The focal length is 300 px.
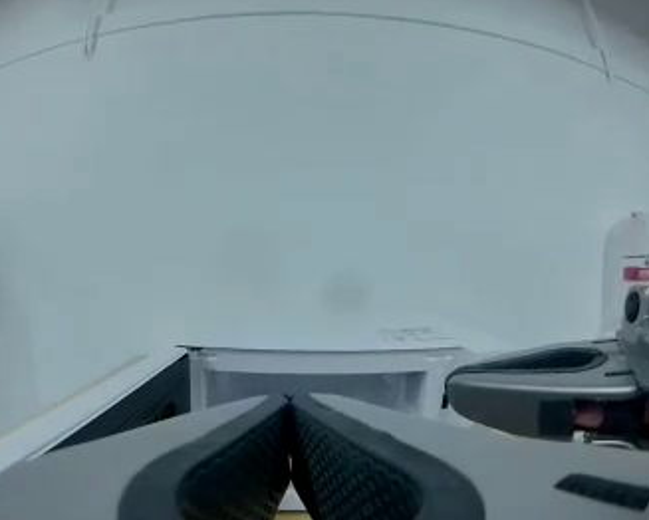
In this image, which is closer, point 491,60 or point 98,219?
point 98,219

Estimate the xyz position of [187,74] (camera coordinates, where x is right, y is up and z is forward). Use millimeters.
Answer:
(-509, 720, 957)

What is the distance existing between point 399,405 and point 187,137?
1.04 metres

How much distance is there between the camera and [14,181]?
863 mm

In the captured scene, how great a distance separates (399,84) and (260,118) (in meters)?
0.54

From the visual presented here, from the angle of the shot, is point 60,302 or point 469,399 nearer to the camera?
point 469,399

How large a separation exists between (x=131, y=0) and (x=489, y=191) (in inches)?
69.32

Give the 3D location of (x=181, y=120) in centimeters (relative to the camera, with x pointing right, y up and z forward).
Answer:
(-51.3, 51.8, 95.3)

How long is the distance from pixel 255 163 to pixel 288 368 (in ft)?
2.68

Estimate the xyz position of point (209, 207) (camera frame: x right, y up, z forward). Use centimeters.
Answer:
(-39.1, 18.1, 96.1)

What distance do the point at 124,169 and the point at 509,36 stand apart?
5.774 ft

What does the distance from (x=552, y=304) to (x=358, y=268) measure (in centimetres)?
82.9

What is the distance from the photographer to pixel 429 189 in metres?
1.04

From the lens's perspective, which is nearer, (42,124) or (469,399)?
(469,399)

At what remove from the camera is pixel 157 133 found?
942 millimetres

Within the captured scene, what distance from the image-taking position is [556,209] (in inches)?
42.92

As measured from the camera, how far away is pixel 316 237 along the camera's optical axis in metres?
1.00

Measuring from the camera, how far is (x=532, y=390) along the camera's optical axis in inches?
4.85

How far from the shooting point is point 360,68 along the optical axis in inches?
40.40

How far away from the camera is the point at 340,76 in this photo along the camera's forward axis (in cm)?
101.8

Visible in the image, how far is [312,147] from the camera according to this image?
1.00 meters
